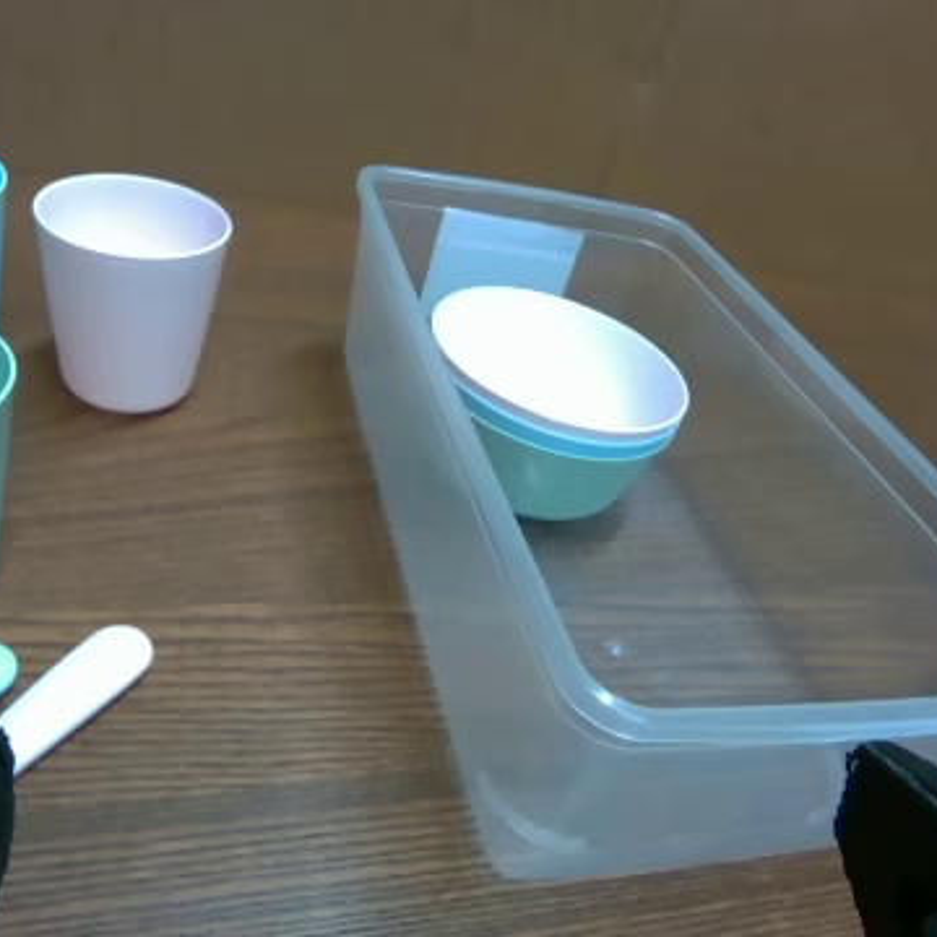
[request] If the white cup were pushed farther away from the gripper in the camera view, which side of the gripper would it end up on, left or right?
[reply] left
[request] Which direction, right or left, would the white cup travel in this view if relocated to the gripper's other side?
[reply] right
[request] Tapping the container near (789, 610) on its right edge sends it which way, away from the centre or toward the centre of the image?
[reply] toward the centre
